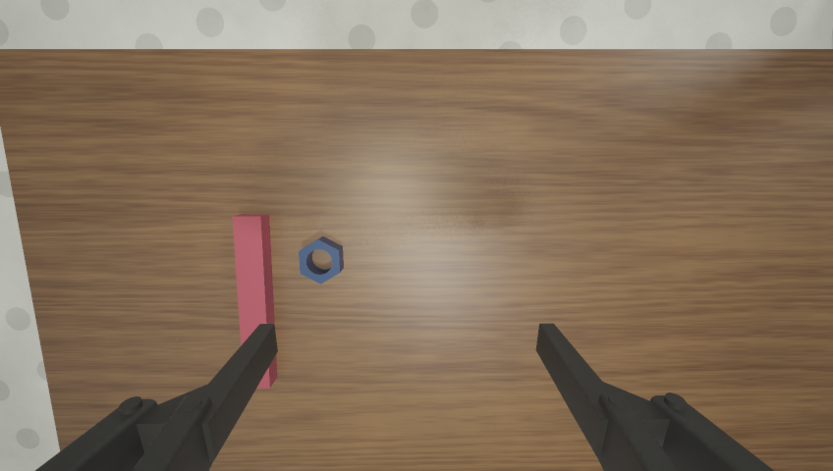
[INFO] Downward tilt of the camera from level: 81 degrees
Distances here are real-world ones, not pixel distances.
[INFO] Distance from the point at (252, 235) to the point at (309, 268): 4 cm
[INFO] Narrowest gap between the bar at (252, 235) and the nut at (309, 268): 2 cm
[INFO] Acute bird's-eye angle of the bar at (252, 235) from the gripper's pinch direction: 89 degrees
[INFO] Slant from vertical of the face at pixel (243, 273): 90 degrees
